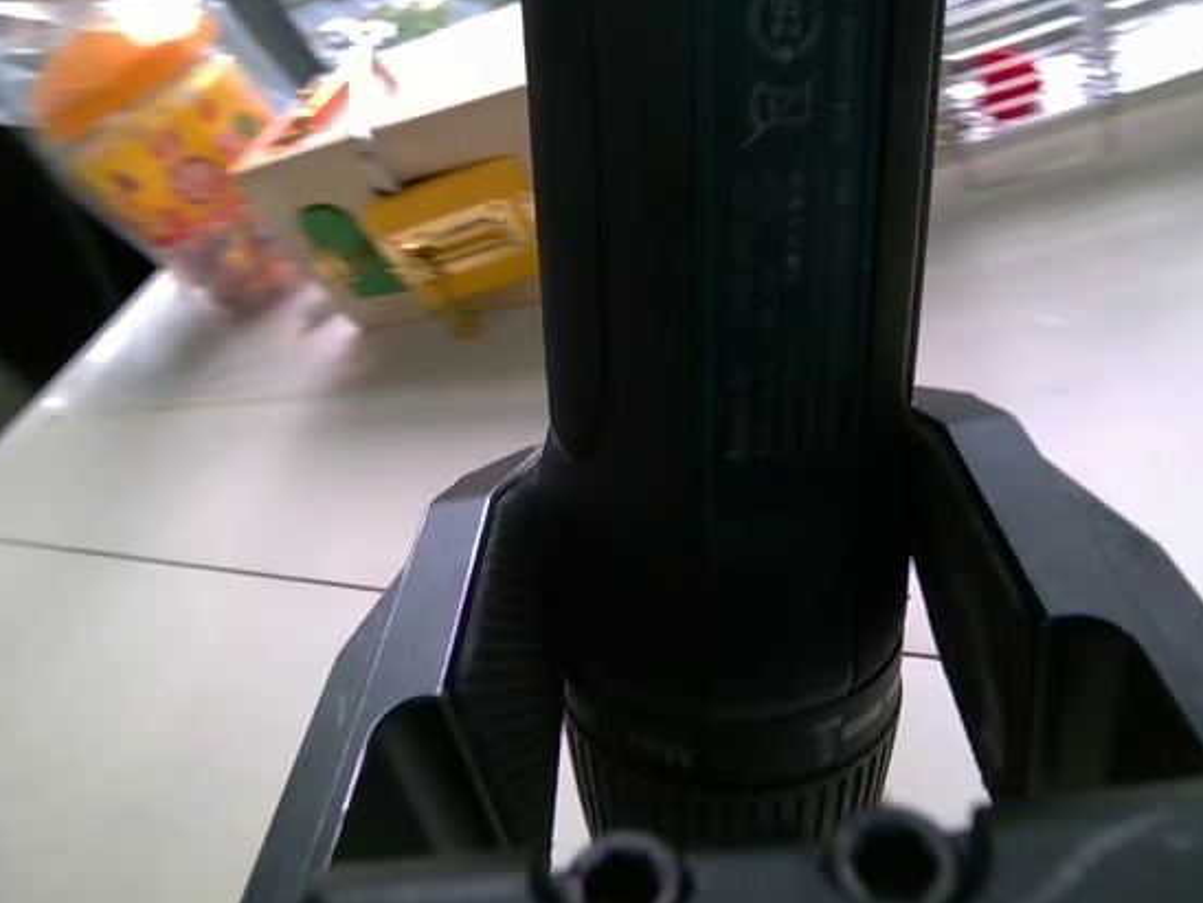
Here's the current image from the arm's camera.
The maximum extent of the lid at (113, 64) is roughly 9.4 centimeters.
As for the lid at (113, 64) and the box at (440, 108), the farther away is the lid.
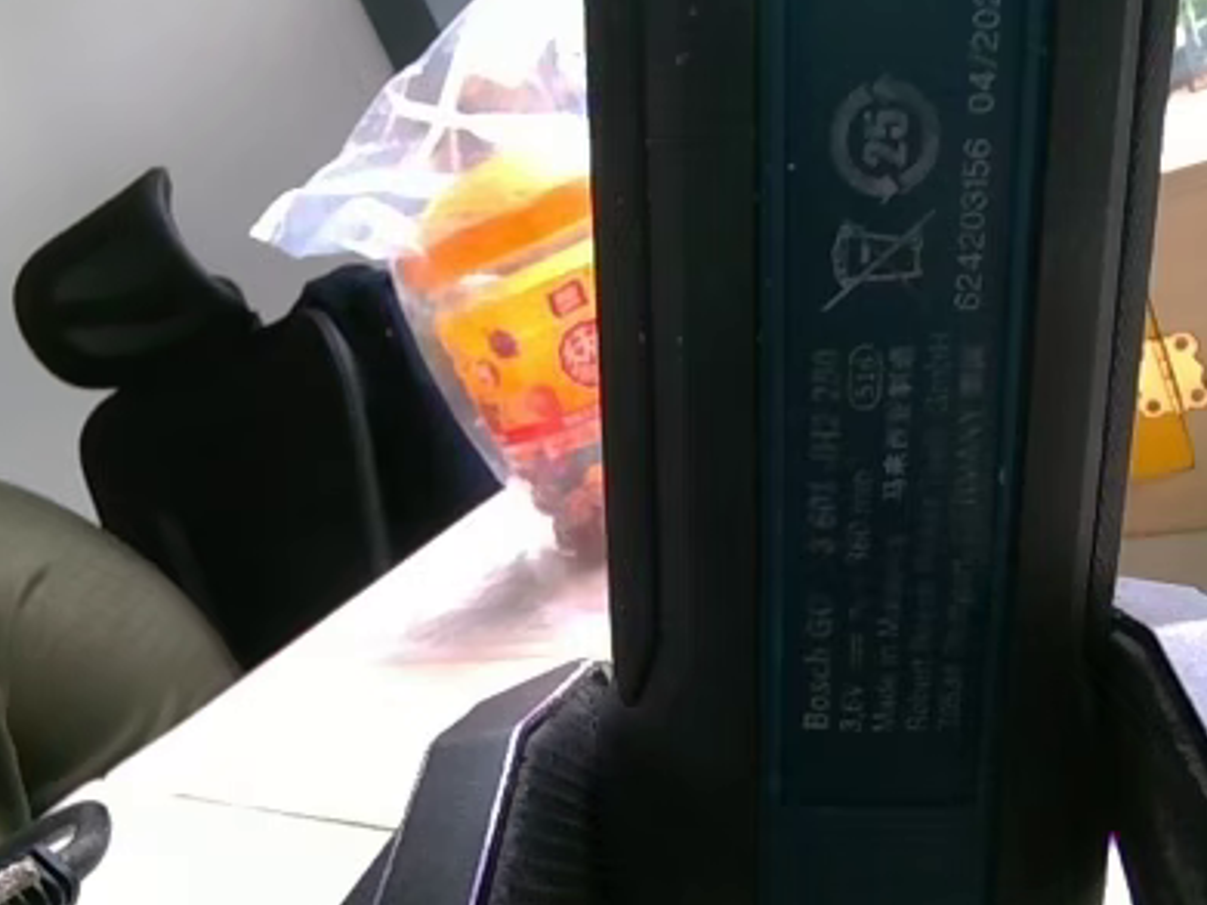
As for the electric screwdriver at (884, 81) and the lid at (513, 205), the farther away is the lid.
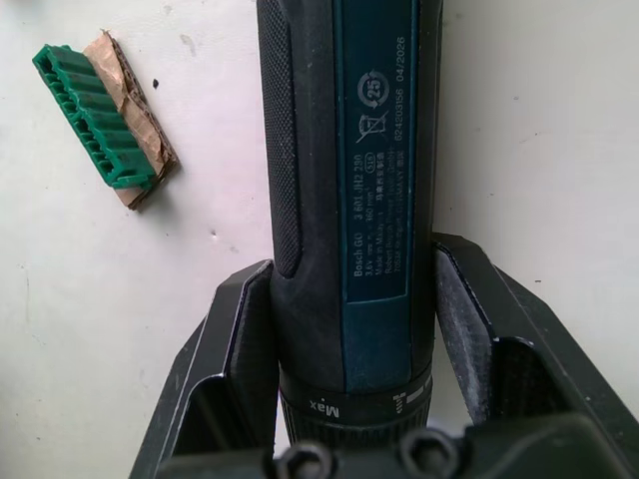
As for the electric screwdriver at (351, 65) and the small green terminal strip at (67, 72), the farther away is the small green terminal strip.
